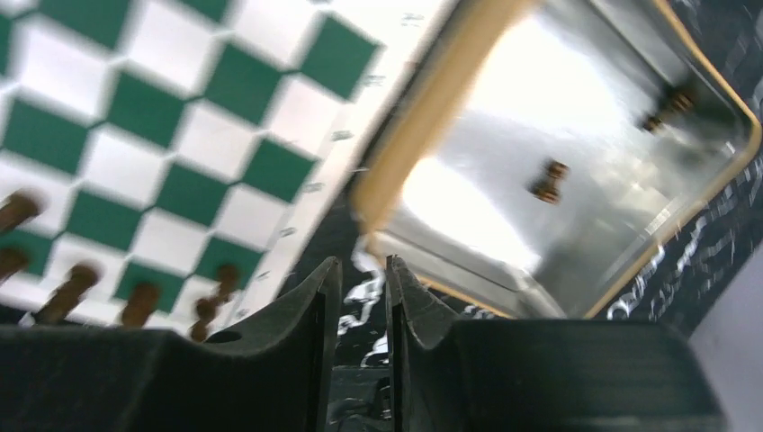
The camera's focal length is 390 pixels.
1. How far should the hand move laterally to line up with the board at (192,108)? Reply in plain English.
The left/right gap between the gripper fingers and the board measures 0.092 m left.
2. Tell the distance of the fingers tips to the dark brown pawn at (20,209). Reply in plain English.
Distance from the fingertips to the dark brown pawn at (20,209): 0.195 m.
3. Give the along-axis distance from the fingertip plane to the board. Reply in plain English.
For the fingertips to be even with the board, the arm must advance 0.097 m.
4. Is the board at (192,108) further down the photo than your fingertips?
No.
